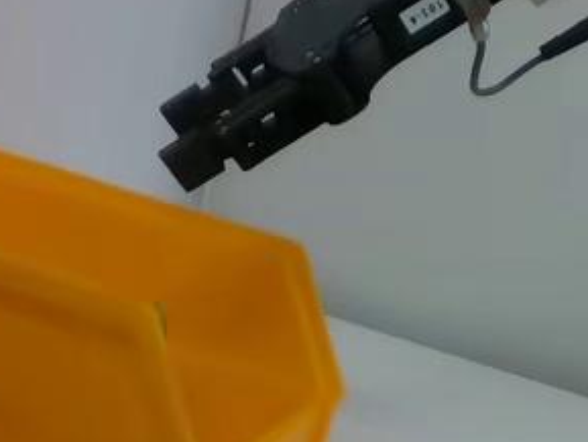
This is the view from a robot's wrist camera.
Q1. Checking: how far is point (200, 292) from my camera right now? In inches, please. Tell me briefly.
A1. In camera coordinates, point (200, 292) has a depth of 22.0 in.

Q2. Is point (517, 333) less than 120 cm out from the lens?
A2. Yes

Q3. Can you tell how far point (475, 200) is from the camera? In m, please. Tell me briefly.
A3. Point (475, 200) has a depth from the camera of 0.859 m.

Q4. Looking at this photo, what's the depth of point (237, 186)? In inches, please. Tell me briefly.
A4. Along the camera's viewing axis, point (237, 186) is 36.3 in out.

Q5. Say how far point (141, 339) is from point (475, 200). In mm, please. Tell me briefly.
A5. The vector from point (141, 339) to point (475, 200) has a length of 473 mm.

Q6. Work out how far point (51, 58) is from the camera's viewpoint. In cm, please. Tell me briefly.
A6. The distance between the lens and point (51, 58) is 68.6 cm.

